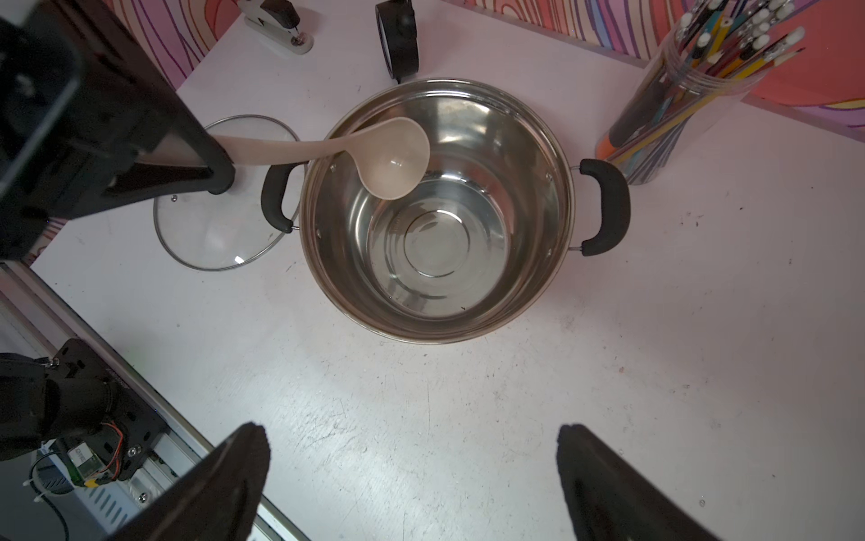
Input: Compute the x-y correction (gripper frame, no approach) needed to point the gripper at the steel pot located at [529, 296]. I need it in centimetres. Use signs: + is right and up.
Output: [9, -5]
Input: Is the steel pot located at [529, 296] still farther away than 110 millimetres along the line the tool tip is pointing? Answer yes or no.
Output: Yes.
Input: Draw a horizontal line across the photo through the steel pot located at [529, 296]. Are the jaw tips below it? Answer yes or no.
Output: Yes.
